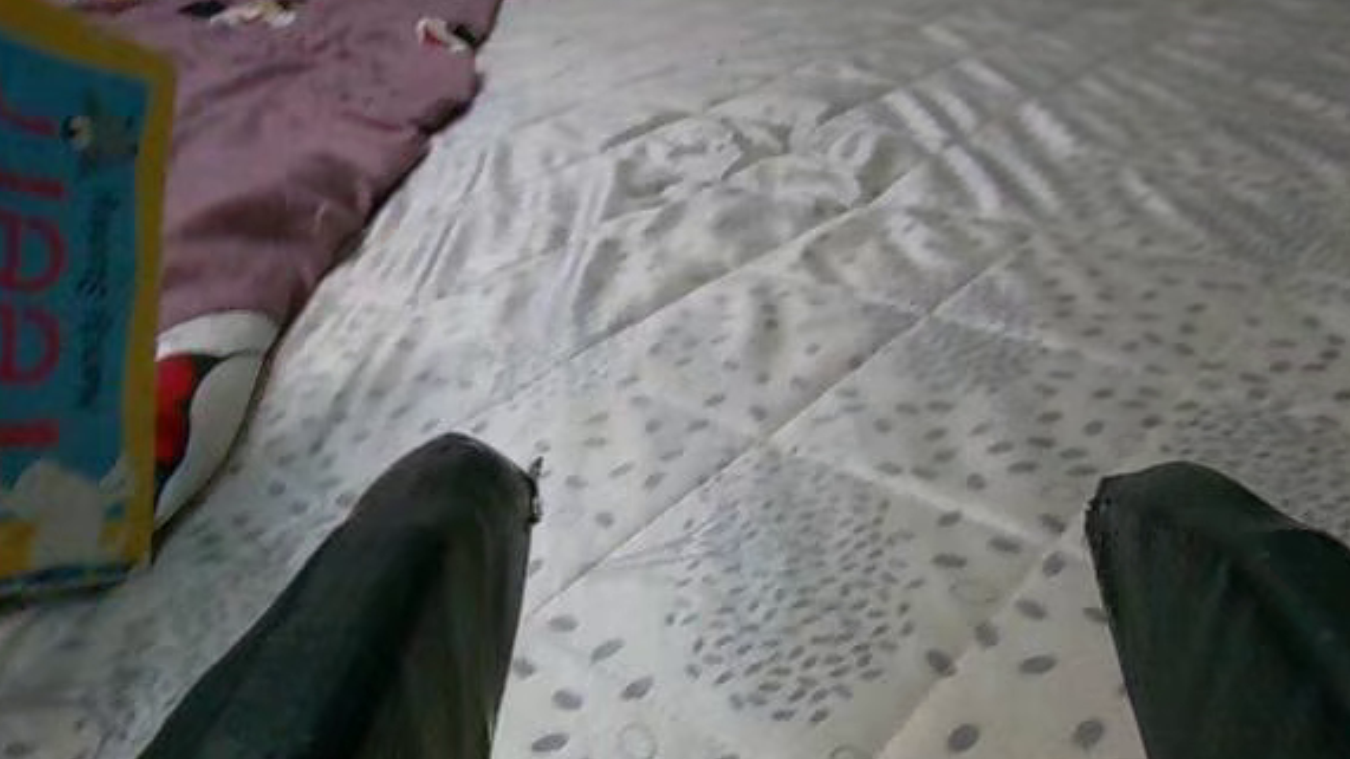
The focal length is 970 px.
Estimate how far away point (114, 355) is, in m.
0.300
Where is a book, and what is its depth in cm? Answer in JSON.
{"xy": [67, 289], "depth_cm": 28.7}
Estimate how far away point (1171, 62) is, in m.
0.656
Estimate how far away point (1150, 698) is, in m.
0.092
